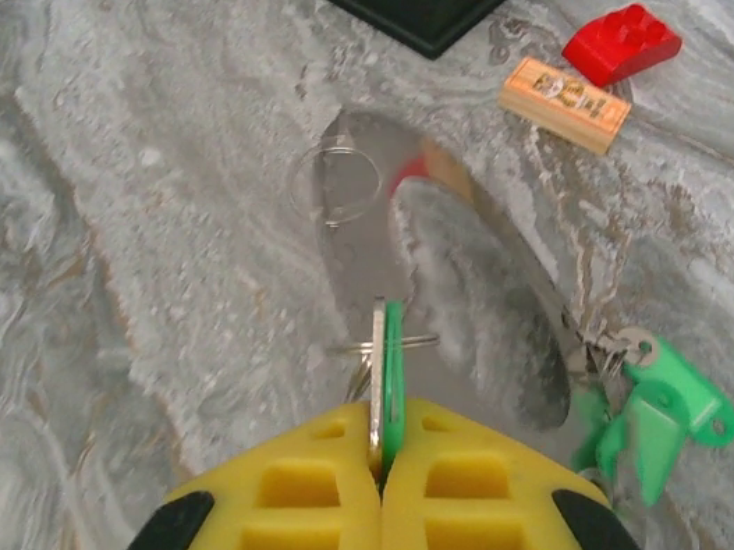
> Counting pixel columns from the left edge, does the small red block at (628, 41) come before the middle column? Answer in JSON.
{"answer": "no"}
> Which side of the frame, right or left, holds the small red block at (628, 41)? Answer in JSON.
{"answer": "right"}
